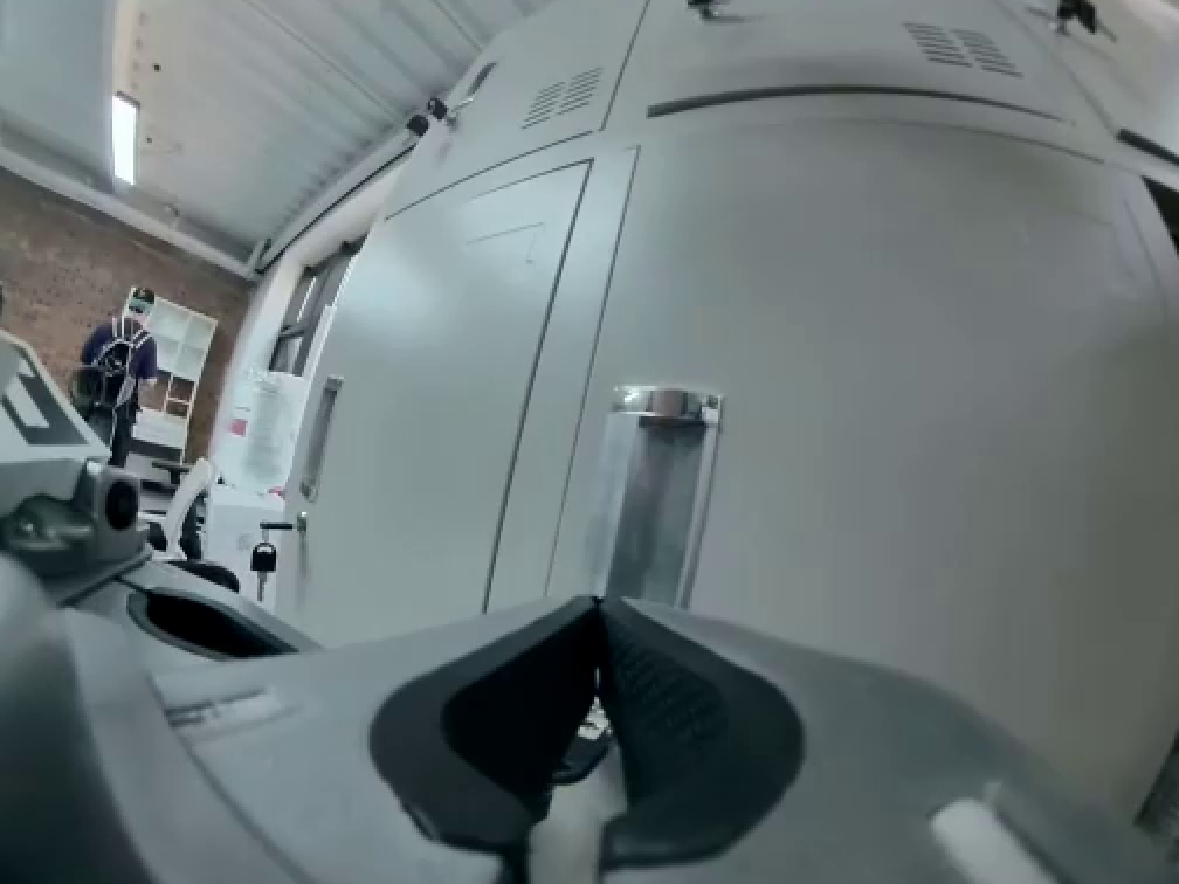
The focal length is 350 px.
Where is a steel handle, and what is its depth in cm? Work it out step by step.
Pixel: (660, 487)
Edge pixels: (599, 485), (705, 501)
Size in pixels = √((705 - 599)² + (501 - 485)²) = 107 px
True size ≈ 4.0 cm
Depth = focal length · true size / size in pixels = 350 · 4.0 / 107 = 13.1 cm
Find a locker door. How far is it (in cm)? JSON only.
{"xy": [883, 452], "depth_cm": 9.4}
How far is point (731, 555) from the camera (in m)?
0.109
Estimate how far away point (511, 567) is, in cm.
14.5
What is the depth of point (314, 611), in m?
0.218
